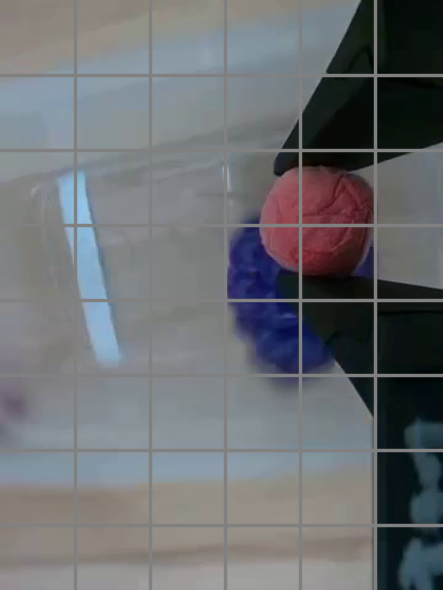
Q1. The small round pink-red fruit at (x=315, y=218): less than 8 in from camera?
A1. Yes

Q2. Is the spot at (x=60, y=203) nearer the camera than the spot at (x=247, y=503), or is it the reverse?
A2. spot at (x=60, y=203)

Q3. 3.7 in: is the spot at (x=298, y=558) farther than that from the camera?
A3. Yes

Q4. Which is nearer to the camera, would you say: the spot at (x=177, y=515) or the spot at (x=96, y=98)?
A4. spot at (x=96, y=98)

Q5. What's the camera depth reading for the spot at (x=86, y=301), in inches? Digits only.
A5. 6.7

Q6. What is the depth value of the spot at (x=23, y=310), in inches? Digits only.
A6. 7.0

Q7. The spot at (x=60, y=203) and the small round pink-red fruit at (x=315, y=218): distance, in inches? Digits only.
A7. 4.6

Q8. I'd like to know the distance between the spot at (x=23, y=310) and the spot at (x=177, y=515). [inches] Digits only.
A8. 4.7

